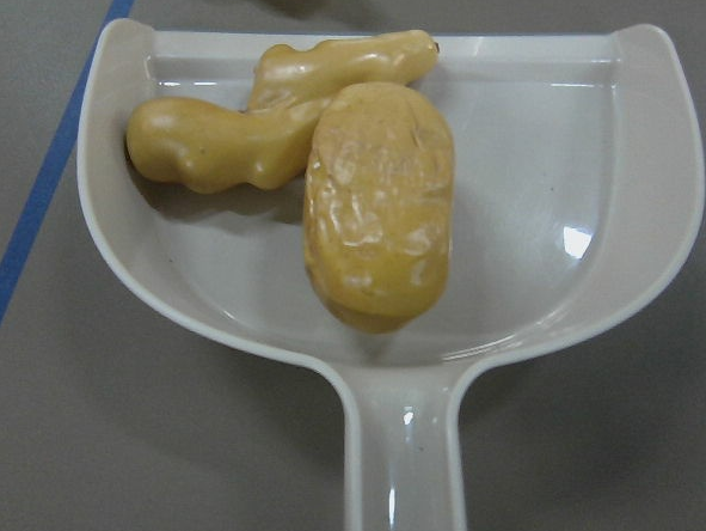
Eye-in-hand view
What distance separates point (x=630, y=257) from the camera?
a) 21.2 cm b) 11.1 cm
a)
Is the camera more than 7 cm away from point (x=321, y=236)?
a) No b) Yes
b)
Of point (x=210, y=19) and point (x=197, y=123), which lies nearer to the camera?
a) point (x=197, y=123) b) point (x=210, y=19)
a)
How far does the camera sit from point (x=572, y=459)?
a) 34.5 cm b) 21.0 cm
b)
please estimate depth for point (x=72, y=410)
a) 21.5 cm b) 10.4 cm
a)
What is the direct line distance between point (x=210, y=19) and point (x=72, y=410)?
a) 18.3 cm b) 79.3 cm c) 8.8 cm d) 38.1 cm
a)
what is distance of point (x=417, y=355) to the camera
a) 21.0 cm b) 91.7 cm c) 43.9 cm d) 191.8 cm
a)
